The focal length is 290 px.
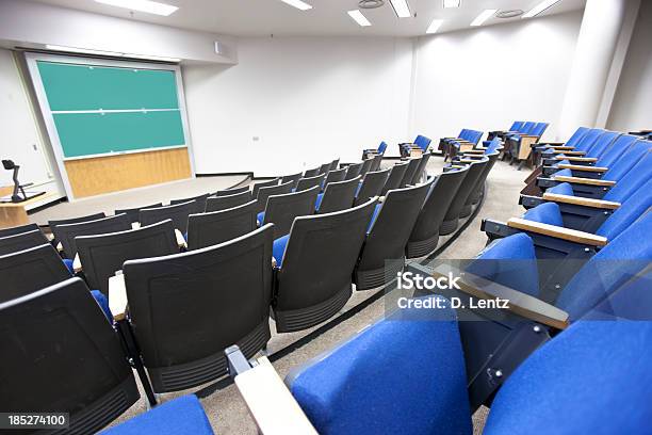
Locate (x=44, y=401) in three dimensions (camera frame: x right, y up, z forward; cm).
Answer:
(-83, -54, 85)

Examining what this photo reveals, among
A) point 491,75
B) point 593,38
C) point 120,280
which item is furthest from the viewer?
point 491,75

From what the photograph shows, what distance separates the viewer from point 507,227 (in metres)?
1.31

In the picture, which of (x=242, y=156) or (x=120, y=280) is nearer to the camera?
(x=120, y=280)

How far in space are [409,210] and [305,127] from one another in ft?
26.8

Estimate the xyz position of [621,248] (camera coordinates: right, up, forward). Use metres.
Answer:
(0.85, -0.09, 0.83)

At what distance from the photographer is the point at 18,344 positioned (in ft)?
2.50

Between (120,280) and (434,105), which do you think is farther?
(434,105)

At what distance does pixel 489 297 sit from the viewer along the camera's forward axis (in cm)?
73

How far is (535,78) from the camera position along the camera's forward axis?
26.2ft

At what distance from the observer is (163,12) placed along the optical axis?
19.6 feet

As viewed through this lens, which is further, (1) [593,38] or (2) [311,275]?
(1) [593,38]

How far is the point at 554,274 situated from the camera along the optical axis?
1.27 metres

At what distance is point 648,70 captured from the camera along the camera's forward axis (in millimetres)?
6562

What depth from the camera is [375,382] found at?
556mm

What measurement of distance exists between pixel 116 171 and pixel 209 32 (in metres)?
4.33

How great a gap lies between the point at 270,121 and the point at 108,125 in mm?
4185

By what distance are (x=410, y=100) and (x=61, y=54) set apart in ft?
29.9

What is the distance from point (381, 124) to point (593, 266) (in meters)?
9.27

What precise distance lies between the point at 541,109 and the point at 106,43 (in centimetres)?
1087

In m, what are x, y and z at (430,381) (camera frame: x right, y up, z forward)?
(0.23, -0.36, 0.63)

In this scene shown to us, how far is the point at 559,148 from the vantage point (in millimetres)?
3977

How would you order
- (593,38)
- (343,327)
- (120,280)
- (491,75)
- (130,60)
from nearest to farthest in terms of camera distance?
(120,280)
(343,327)
(593,38)
(130,60)
(491,75)
